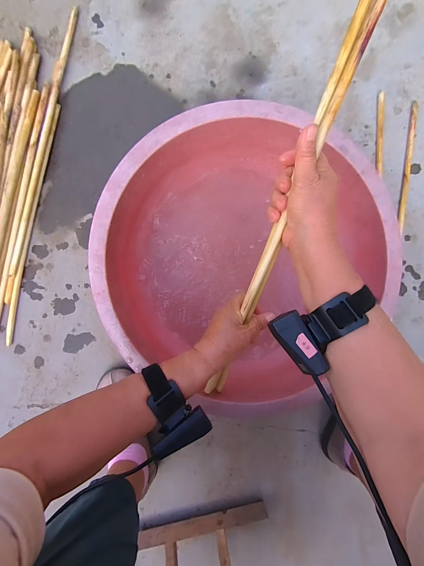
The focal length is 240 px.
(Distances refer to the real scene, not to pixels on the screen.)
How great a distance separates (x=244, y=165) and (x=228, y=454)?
1.963ft

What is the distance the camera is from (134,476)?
16.18 inches

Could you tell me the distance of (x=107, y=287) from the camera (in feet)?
1.241

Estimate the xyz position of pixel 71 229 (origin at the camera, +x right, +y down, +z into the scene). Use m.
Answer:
(-0.284, -0.109, 0.493)

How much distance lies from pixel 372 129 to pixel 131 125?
49.0cm

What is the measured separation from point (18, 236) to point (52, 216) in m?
0.072

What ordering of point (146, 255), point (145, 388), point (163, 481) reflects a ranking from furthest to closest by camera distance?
point (163, 481), point (146, 255), point (145, 388)

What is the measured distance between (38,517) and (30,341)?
1.342ft

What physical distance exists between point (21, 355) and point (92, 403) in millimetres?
379

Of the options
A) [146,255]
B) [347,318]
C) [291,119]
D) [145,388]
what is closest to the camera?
[347,318]

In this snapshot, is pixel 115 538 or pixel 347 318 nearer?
pixel 347 318

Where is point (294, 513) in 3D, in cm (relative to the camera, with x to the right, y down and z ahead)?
(18.4, 51.2, 54.2)

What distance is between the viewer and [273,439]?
52.6 centimetres

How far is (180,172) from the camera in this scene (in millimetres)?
441

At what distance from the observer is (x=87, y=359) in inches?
20.13

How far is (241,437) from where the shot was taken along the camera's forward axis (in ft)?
1.724

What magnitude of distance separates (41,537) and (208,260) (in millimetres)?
400

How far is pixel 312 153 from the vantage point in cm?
25.2

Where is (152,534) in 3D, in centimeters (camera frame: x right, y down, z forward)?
(-12.4, 52.5, 50.9)

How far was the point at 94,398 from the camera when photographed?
253 mm

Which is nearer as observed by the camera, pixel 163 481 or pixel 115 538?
pixel 115 538

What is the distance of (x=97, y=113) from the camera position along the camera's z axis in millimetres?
474

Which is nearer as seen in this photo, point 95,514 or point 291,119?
point 95,514
